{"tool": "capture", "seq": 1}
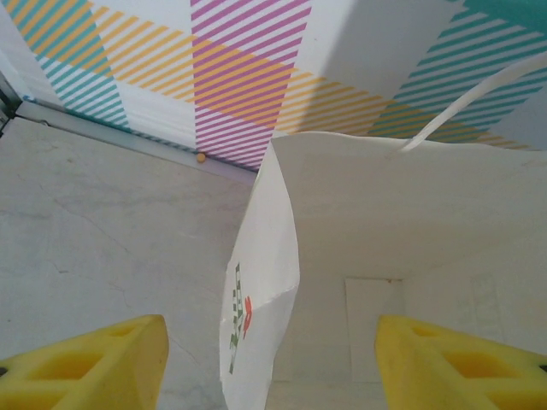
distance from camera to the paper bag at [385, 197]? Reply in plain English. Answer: Looks like 19.5 centimetres.
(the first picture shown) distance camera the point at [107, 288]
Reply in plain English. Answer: Approximately 34.4 centimetres.
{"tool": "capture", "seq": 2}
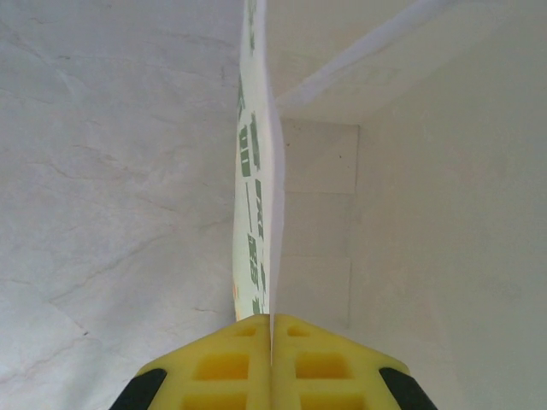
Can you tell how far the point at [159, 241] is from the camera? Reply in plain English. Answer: Roughly 32.6 centimetres.
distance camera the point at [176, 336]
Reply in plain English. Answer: Depth: 32.9 centimetres.
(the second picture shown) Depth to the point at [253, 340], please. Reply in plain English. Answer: I'd estimate 7.5 centimetres.
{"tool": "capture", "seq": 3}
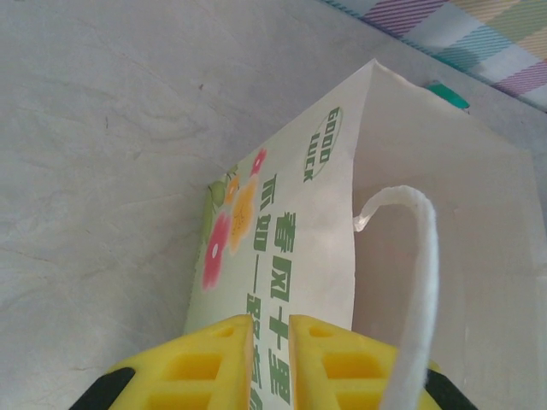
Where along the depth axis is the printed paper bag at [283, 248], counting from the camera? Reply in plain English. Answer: It's roughly 16.2 centimetres from the lens.
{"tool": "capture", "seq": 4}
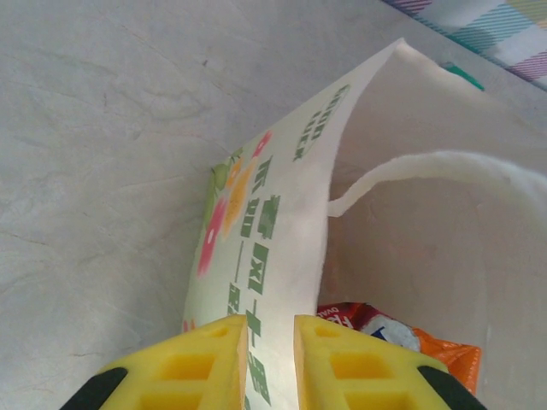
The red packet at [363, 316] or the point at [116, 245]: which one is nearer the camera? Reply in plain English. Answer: The red packet at [363, 316] is closer.
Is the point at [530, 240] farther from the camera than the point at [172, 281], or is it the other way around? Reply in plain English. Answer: The point at [172, 281] is the more distant one.
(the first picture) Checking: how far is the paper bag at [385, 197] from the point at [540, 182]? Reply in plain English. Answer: About 8.1 centimetres apart.
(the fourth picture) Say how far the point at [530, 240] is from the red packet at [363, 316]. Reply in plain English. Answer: About 10.2 centimetres apart.
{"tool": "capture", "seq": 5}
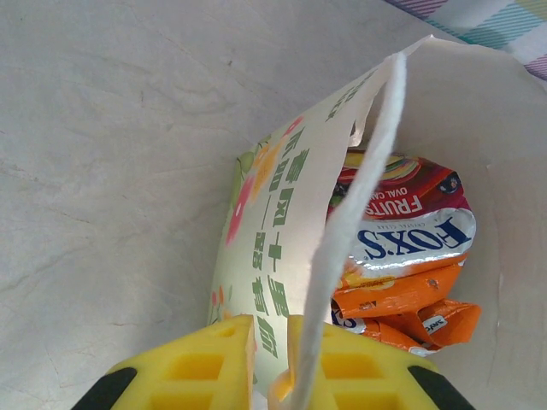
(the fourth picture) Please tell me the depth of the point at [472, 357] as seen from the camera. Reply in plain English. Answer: Roughly 17.4 centimetres from the viewpoint.
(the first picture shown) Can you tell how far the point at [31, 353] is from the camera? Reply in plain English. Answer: Roughly 6.8 centimetres.
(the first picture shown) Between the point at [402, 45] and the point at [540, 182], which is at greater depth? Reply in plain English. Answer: The point at [402, 45] is further away.
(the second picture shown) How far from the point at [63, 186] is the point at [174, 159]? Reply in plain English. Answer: The distance is about 10.9 centimetres.
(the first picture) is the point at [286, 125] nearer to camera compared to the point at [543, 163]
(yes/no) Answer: no
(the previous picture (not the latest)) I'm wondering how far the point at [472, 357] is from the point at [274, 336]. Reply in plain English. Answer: It's about 12.1 centimetres.
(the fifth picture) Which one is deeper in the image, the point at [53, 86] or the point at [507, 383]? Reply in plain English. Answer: The point at [53, 86] is the farther one.
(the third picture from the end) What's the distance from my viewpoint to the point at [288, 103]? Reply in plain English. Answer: 44.0 centimetres or so.
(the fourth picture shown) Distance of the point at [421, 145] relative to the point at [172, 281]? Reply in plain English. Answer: Roughly 25.4 centimetres in a straight line.
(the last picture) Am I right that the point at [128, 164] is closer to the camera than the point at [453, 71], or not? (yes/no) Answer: no
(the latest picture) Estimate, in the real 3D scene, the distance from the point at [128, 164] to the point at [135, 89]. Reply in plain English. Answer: I get 8.1 centimetres.
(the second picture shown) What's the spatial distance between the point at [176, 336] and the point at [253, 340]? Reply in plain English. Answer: I'd say 28.7 centimetres.
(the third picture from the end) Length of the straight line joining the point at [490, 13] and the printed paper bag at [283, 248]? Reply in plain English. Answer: 58.7 centimetres
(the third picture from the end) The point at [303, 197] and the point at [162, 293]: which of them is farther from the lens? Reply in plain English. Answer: Farther: the point at [162, 293]
